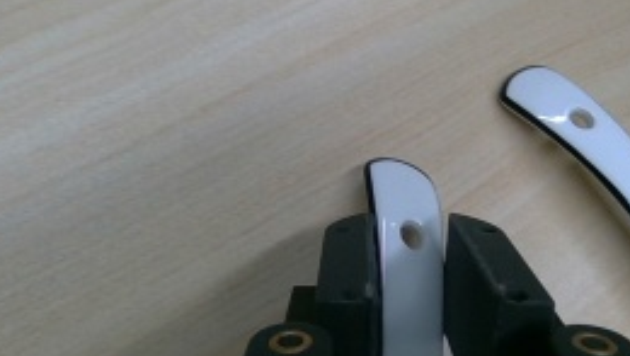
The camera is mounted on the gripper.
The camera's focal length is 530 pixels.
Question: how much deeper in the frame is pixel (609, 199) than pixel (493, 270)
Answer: 2.1 inches.

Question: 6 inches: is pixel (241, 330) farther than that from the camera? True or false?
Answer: False.

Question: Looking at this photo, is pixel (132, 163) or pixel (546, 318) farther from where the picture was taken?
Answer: Pixel (132, 163).

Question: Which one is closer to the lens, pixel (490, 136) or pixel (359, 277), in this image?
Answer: Pixel (359, 277).

